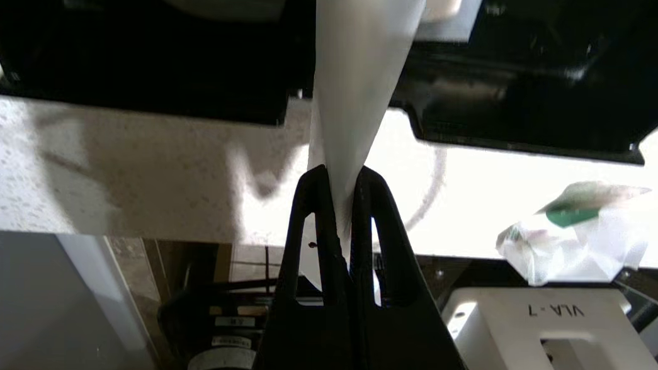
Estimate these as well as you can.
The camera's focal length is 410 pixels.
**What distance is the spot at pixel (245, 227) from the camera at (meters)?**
It's about 0.258 meters away.

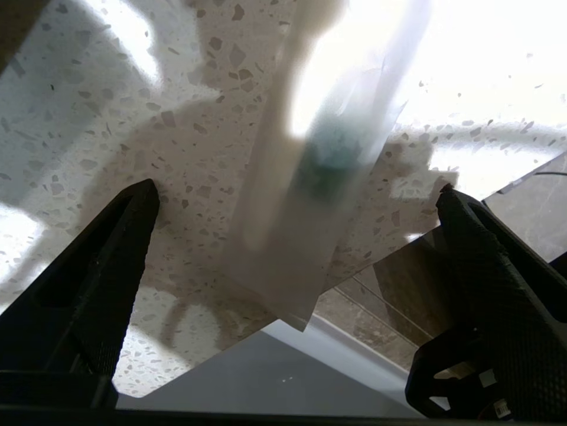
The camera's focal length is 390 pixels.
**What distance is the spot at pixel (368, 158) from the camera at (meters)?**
It's about 0.130 meters away.

